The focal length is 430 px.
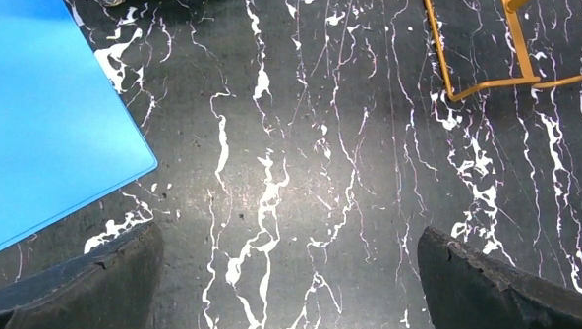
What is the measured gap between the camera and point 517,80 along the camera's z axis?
1.295 ft

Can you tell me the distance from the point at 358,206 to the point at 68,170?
238mm

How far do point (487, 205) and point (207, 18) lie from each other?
319 millimetres

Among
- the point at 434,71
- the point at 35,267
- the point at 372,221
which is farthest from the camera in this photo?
the point at 434,71

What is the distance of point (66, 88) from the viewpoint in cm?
32.9

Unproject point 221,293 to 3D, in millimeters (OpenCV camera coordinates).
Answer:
(-55, 103, 336)

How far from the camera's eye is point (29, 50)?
0.32m

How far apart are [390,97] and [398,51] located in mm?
50

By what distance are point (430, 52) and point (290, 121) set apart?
169 millimetres

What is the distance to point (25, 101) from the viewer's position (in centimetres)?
31.9

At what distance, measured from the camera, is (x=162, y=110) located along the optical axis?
35.2cm

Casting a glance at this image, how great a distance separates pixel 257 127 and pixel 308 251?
116mm

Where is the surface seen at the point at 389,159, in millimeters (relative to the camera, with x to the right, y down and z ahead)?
(93, -4, 398)

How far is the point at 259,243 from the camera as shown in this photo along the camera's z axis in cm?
35.1

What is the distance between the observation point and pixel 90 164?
1.069 ft

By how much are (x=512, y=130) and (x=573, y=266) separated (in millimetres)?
155

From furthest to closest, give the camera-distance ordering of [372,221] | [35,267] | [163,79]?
[372,221] → [163,79] → [35,267]

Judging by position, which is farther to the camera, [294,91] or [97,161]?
[294,91]

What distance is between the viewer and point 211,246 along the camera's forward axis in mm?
341

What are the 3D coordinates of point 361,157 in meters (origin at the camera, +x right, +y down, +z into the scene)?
(0.065, -0.006, 0.391)

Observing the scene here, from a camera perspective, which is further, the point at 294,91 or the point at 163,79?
the point at 294,91

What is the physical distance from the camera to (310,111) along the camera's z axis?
1.269 feet
